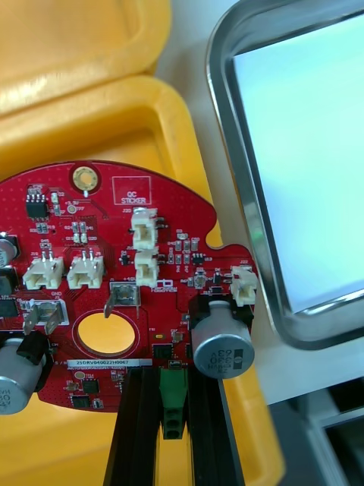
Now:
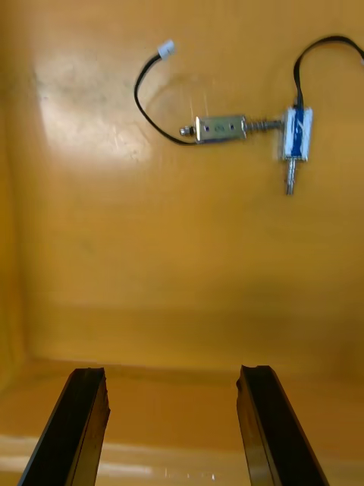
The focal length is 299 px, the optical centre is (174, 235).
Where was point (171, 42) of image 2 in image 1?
out of view
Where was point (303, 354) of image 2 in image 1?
[20, 60]
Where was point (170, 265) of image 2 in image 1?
out of view
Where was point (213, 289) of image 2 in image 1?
out of view
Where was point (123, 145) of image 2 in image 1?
out of view
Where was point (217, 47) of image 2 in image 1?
out of view
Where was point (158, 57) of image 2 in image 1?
out of view
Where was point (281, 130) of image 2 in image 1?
out of view
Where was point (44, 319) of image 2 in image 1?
out of view
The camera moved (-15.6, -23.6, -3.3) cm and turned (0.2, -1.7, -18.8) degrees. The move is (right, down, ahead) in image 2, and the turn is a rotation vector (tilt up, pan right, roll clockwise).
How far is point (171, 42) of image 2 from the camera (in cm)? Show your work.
Same point in image 1: out of view, so can't triangulate
Depth by eye ≈ 17.9 cm
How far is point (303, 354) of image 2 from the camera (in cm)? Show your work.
Same point in image 1: (20, 60)
Lens distortion: small
Corrected for the turn = (20, 60) rotated by (-0.2, 1.7, 18.8) degrees = (94, 25)
Shift in y = 25 - 354 = -329 px
Pixels from centre = 25 - 235 = -210 px
Depth = (focal length · move down - pixels from centre · move ahead) / shift = (299 · (-23.6) - (-210) · (-3.3)) / (-329) = (-7056.4 - 693) / (-329) = -7749.4 / (-329) = 23.6 cm
